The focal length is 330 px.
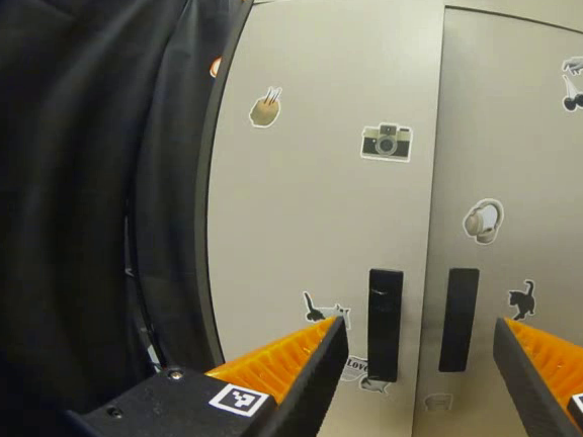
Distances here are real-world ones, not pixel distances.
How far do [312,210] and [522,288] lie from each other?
8.89 inches

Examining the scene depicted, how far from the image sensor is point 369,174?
270 millimetres

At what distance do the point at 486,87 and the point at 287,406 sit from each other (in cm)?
33.0

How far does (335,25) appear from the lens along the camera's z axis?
276mm

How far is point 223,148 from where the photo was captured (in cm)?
33.8

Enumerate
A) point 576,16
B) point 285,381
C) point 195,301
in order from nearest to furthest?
point 285,381
point 576,16
point 195,301

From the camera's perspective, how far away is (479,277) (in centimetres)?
26.7

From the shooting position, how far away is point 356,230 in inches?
11.00

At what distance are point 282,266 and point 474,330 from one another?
0.203 metres

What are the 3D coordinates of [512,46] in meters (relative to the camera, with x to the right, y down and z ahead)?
(0.216, -0.210, 0.234)

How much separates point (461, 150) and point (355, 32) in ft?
0.562

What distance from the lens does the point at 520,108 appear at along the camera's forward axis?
239 millimetres

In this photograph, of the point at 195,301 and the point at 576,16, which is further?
the point at 195,301

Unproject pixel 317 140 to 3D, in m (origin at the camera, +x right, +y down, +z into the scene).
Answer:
(0.021, -0.080, 0.288)

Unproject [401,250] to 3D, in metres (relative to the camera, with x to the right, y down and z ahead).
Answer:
(0.092, 0.032, 0.264)

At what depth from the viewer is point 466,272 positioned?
270 mm

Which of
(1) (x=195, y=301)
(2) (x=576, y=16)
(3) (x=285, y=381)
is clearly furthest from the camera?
(1) (x=195, y=301)

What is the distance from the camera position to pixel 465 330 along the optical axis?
0.898 feet

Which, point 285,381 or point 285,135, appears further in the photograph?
point 285,135

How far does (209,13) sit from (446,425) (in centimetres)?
109.7

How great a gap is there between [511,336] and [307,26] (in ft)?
1.152

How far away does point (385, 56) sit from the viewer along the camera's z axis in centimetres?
25.5
